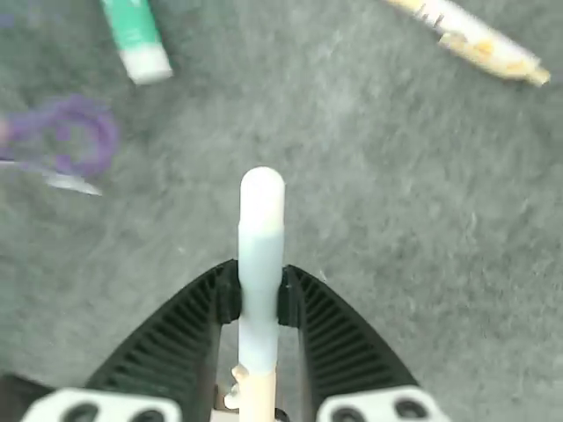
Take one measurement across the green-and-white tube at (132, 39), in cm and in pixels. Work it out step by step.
Actual size ~ 2.0 cm
Edges: (116, 45), (157, 30)
Size in pixels = sqrt((157 - 116)**2 + (45 - 30)**2) = 44 px
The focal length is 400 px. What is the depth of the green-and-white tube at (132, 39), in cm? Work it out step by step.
Depth = focal length * actual size / size in pixels = 400 * 2.0 / 44 = 18.2 cm
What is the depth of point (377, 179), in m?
0.22
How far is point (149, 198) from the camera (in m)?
0.23
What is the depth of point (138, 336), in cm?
9.3
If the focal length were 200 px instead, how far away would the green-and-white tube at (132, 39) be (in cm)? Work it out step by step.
Depth = focal length * actual size / size in pixels = 200 * 2.0 / 44 = 9.1 cm
